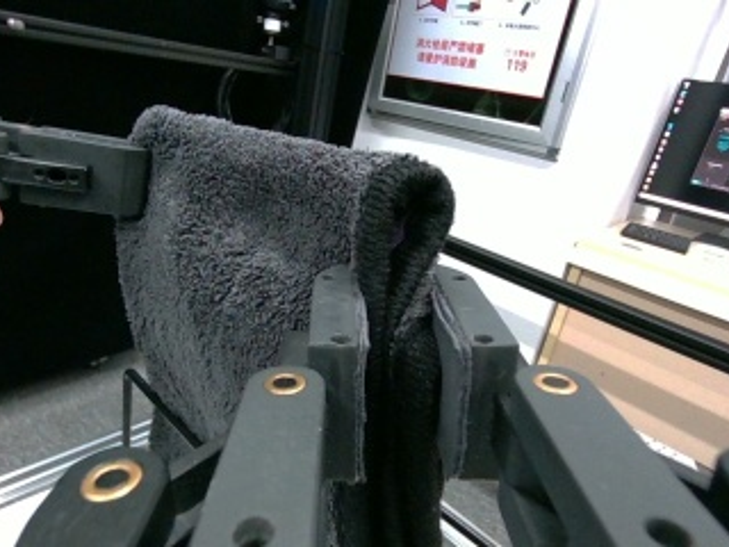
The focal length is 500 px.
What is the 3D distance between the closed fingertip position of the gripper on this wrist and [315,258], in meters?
0.020

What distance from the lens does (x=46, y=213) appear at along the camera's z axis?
3.888 feet

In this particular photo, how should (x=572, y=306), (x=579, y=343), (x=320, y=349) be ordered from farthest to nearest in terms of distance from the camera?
(x=579, y=343), (x=572, y=306), (x=320, y=349)

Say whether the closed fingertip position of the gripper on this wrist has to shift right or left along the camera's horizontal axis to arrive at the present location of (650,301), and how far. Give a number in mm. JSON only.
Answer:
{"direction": "right", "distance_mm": 655}

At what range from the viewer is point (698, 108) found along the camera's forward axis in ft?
4.577

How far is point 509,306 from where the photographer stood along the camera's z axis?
140.5 centimetres

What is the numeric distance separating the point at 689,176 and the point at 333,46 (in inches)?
41.88

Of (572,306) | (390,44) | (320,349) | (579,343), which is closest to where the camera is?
(320,349)

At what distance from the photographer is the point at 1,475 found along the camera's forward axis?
3.824 ft

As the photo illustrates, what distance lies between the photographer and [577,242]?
1266 mm

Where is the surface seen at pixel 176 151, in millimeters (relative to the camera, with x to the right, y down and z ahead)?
(-66, -43, 170)

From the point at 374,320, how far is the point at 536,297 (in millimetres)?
1337

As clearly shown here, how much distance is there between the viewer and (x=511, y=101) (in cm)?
128.5

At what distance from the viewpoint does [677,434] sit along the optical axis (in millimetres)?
1202

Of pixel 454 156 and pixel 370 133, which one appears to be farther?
pixel 370 133

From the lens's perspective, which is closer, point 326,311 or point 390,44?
point 326,311

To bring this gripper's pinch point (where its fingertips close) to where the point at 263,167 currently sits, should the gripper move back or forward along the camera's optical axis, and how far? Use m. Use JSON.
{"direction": "forward", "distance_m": 0.030}

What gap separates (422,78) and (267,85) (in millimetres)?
451

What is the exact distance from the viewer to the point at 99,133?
1.159 metres

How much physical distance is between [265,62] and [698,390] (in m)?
1.327

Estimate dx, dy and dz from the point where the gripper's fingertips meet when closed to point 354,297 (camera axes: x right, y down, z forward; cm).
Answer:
(-0.6, -0.2, -2.2)

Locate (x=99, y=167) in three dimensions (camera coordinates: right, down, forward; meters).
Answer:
(-0.090, -0.036, 0.164)

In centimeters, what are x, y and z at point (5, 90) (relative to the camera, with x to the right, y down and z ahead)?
(-73.4, -37.6, 97.7)

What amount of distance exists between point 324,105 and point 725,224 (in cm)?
116.1

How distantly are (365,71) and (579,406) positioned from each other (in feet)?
4.800

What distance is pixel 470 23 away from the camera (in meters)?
1.319

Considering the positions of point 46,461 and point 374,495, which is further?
point 46,461
